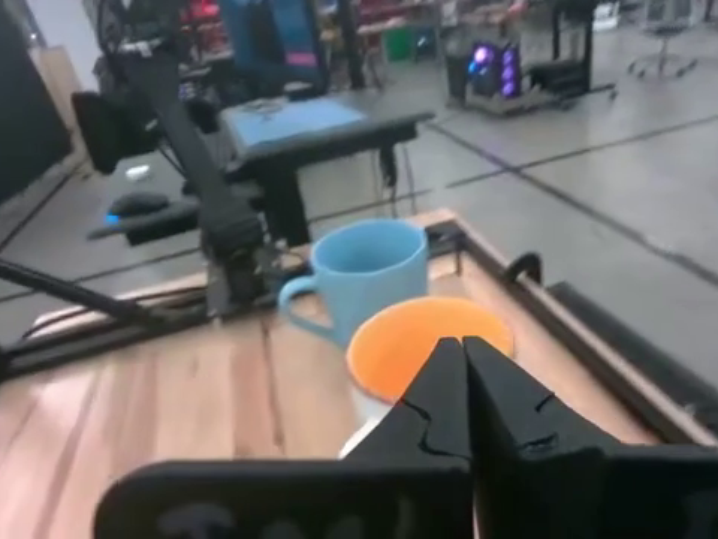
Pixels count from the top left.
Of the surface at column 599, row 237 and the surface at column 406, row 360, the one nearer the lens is the surface at column 406, row 360.
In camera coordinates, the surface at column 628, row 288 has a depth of 1.96m.
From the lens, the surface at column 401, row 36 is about 6.37m away.
